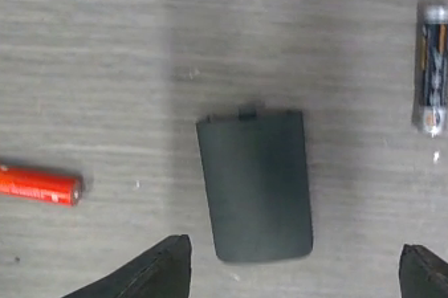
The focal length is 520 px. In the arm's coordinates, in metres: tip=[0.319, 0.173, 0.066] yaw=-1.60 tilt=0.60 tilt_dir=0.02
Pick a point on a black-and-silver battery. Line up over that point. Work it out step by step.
Black-and-silver battery: at (435, 16)
Going straight down, the gripper lands at: (299, 206)
Offset right in the image: about 0.044 m
Offset up in the image: about 0.067 m
Image right, in the arm's axes = (cos(yaw), sin(yaw)) = (cos(-1.60), sin(-1.60)) = (-0.029, -1.000)
Image up, in the arm's axes = (-sin(yaw), cos(yaw)) = (1.000, -0.029)
Move = offset right * image right + offset up * image up = 0.044 * (-0.029, -1.000) + 0.067 * (1.000, -0.029) = (0.066, -0.046) m
Target = tip + move = (0.319, 0.173) + (0.066, -0.046) = (0.385, 0.127) m
Distance to move = sqrt(0.066^2 + (-0.046)^2) = 0.080 m
Lined up already (within 0.02 m)? 0.080 >= 0.02, so no
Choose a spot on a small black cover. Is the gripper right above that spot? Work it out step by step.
Small black cover: at (252, 151)
Going straight down, the gripper lands at: (299, 206)
Offset right in the image: about -0.018 m
Offset up in the image: about 0.021 m
Image right, in the arm's axes = (cos(yaw), sin(yaw)) = (cos(-1.60), sin(-1.60)) = (-0.029, -1.000)
Image up, in the arm's axes = (-sin(yaw), cos(yaw)) = (1.000, -0.029)
Move = offset right * image right + offset up * image up = -0.018 * (-0.029, -1.000) + 0.021 * (1.000, -0.029) = (0.022, 0.017) m
Target = tip + move = (0.319, 0.173) + (0.022, 0.017) = (0.341, 0.190) m
Distance to move = sqrt(0.022^2 + 0.017^2) = 0.028 m
Lined up (within 0.02 m)? 0.028 >= 0.02, so no
